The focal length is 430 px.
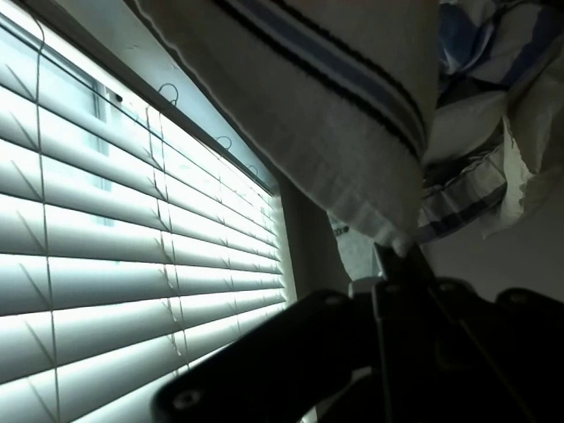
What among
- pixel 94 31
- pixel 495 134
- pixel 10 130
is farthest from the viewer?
pixel 495 134

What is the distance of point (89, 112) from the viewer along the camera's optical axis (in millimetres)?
481

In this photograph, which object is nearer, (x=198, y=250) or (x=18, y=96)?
(x=18, y=96)

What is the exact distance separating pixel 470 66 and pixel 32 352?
33.69 inches

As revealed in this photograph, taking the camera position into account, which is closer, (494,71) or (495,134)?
(494,71)

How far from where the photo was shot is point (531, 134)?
773 mm

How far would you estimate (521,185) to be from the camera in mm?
801

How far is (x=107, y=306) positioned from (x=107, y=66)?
27.4cm

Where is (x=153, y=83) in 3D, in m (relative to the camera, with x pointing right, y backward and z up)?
(-0.195, -0.682, 0.197)

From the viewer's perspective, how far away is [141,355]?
48.7cm

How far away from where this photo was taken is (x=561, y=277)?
1.339m

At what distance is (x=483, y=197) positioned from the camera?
1019 mm

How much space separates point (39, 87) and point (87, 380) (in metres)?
0.267

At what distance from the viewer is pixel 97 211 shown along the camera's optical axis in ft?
1.532

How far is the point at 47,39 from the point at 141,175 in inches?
7.40

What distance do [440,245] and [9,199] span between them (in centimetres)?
137.2

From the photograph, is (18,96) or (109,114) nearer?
(18,96)

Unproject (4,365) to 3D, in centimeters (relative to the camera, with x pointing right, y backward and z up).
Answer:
(-19.6, -32.6, -11.0)

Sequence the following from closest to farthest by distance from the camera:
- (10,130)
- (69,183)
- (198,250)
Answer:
1. (10,130)
2. (69,183)
3. (198,250)

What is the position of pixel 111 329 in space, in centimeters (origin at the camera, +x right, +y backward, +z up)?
(-16.9, -44.7, -11.8)

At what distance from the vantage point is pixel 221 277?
2.504ft

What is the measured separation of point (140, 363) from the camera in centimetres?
48.3

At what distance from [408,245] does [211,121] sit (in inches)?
28.01
